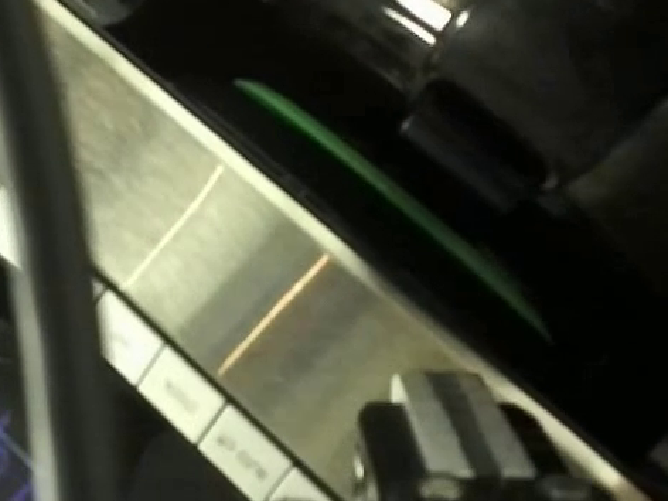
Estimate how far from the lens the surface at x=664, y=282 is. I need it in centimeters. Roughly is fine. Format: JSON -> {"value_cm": 22}
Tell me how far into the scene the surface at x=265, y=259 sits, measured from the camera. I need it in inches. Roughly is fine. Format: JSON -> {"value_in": 7}
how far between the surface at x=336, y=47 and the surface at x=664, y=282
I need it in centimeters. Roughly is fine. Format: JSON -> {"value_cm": 8}
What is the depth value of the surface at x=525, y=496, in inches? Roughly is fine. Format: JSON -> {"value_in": 5}
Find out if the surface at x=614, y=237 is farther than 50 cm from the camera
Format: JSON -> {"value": false}
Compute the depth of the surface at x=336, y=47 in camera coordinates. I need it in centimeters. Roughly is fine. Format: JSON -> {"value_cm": 23}
